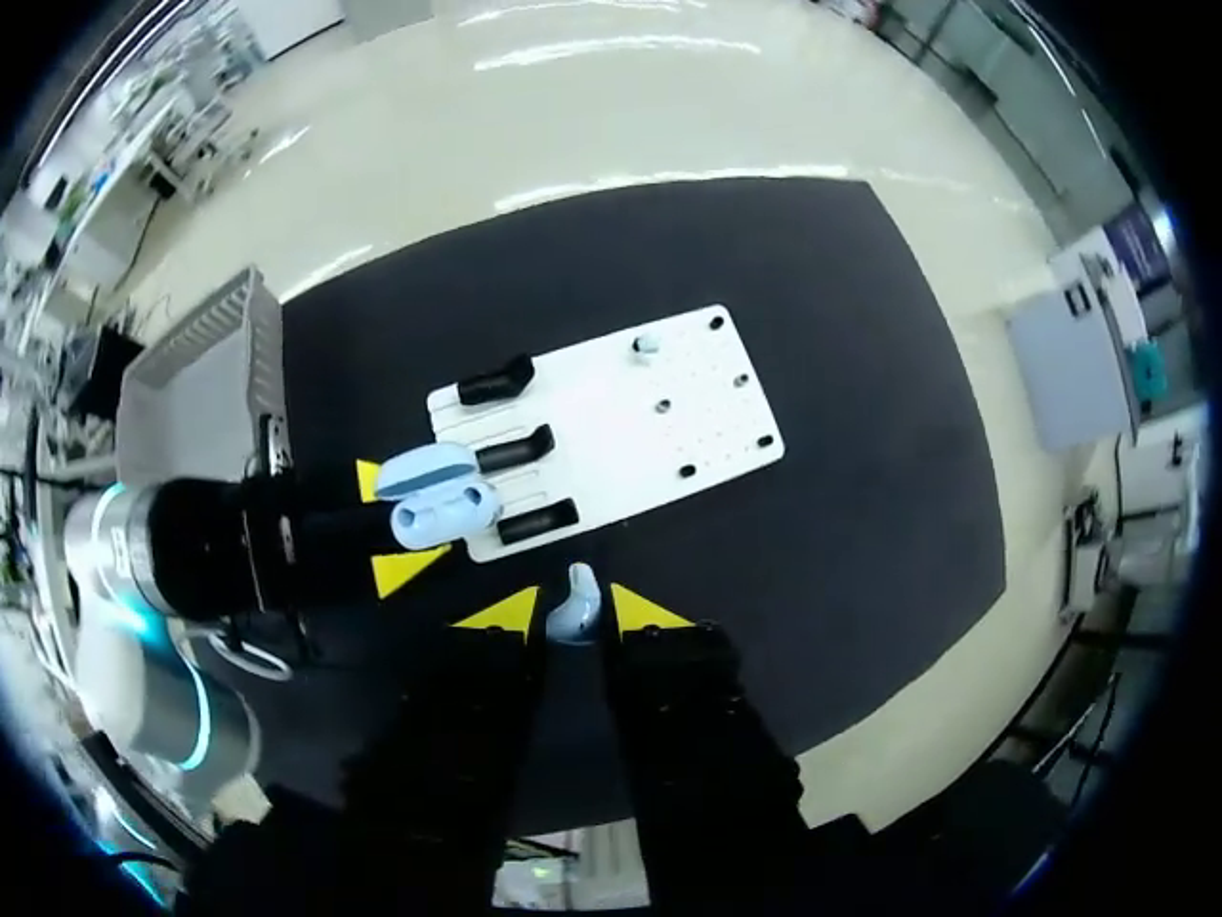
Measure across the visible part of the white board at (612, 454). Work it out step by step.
Real size ≈ 15.8 cm
Edge pixels: (577, 344), (632, 515)
Size in the image = sqrt((632 - 577)^2 + (515 - 344)^2) = 180 px
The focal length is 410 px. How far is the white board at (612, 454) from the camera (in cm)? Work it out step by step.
Distance from the camera = focal length * real size / size in the image = 410 * 15.8 / 180 = 36.0 cm
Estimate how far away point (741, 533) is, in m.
0.340
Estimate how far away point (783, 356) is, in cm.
36.8
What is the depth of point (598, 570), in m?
0.333
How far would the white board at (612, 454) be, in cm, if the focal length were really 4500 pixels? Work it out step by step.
Distance from the camera = focal length * real size / size in the image = 4500 * 15.8 / 180 = 395.0 cm
